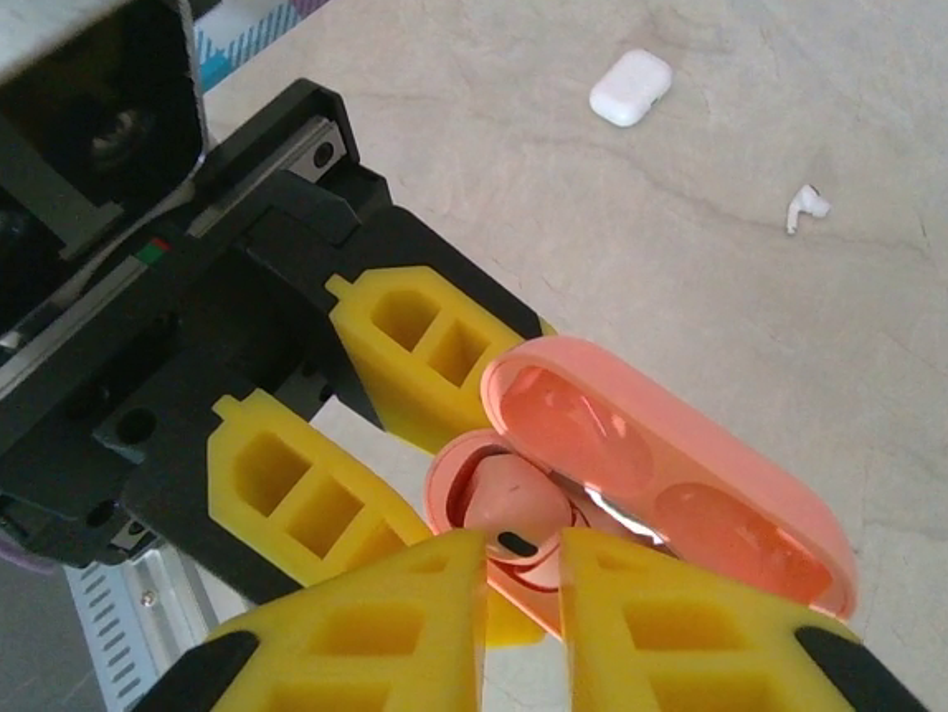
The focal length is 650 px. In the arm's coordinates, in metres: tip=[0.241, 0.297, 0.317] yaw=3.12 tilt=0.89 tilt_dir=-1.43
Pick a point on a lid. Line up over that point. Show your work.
Lid: pixel (572, 407)
Going straight down, the gripper lands at: (532, 565)
Error right in the image ≈ 0.009 m
Error up in the image ≈ 0.022 m
Image right, in the arm's axes = (cos(yaw), sin(yaw)) = (cos(3.12), sin(3.12)) = (-1.000, 0.022)
Image up, in the arm's axes = (-sin(yaw), cos(yaw)) = (-0.022, -1.000)
Move = error right × image right + error up × image up = 0.009 × (-1.000, 0.022) + 0.022 × (-0.022, -1.000) = (-0.009, -0.022) m
New position = tip + move = (0.241, 0.297) + (-0.009, -0.022) = (0.232, 0.275) m
Distance to move = √((-0.009)² + (-0.022)²) = 0.024 m
Lined up to begin with (within 0.02 m)? 0.024 ≥ 0.02, so no
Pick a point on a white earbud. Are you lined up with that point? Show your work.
White earbud: pixel (810, 204)
Going straight down, the gripper lands at: (532, 565)
Error right in the image ≈ 0.133 m
Error up in the image ≈ 0.228 m
Image right, in the arm's axes = (cos(yaw), sin(yaw)) = (cos(3.12), sin(3.12)) = (-1.000, 0.022)
Image up, in the arm's axes = (-sin(yaw), cos(yaw)) = (-0.022, -1.000)
Move = error right × image right + error up × image up = 0.133 × (-1.000, 0.022) + 0.228 × (-0.022, -1.000) = (-0.138, -0.225) m
New position = tip + move = (0.241, 0.297) + (-0.138, -0.225) = (0.103, 0.072) m
Distance to move = √((-0.138)² + (-0.225)²) = 0.264 m
Lined up (within 0.02 m)? 0.264 ≥ 0.02, so no
